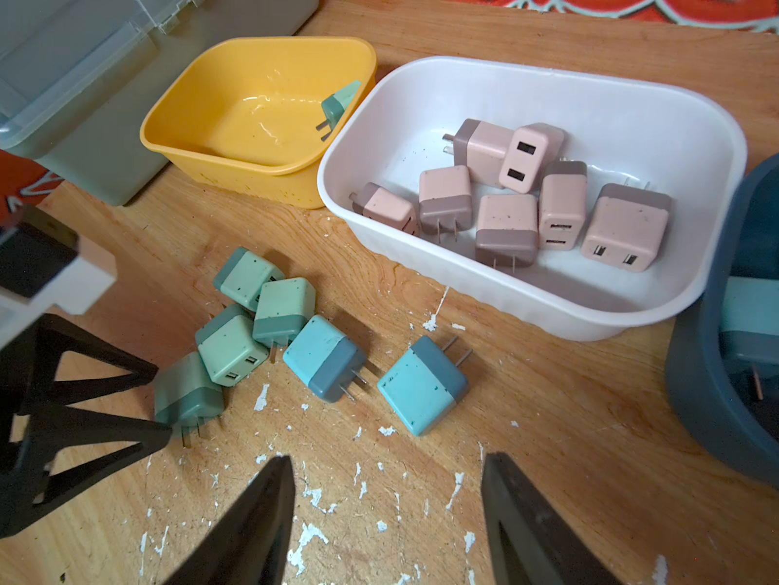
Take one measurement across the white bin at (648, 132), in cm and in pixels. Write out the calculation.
Actual size ≈ 24.4 cm
Edge pixels: (349, 119), (716, 245)
Apparent size = √((716 − 349)² + (245 − 119)²) = 388 px
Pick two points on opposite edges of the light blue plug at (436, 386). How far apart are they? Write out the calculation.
Actual size ≈ 4.2 cm
Edge pixels: (404, 354), (455, 405)
Apparent size = √((455 − 404)² + (405 − 354)²) = 72 px
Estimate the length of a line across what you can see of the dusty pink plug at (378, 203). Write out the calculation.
Actual size ≈ 5.4 cm
Edge pixels: (353, 193), (416, 218)
Apparent size = √((416 − 353)² + (218 − 193)²) = 68 px
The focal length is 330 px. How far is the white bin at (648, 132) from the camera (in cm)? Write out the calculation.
Depth = focal length × actual size ÷ apparent size = 330 × 24.4 ÷ 388 = 20.8 cm
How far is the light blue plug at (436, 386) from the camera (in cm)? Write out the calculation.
Depth = focal length × actual size ÷ apparent size = 330 × 4.2 ÷ 72 = 19.2 cm
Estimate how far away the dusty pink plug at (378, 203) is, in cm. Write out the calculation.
Depth = focal length × actual size ÷ apparent size = 330 × 5.4 ÷ 68 = 26.2 cm
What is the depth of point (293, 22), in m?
0.47
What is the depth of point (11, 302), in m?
0.15
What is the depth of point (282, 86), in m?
0.40
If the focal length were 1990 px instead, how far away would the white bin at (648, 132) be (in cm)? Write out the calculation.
Depth = focal length × actual size ÷ apparent size = 1990 × 24.4 ÷ 388 = 125.1 cm
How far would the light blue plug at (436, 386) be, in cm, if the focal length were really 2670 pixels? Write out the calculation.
Depth = focal length × actual size ÷ apparent size = 2670 × 4.2 ÷ 72 = 155.8 cm
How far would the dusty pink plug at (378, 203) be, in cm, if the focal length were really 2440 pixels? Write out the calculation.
Depth = focal length × actual size ÷ apparent size = 2440 × 5.4 ÷ 68 = 193.8 cm
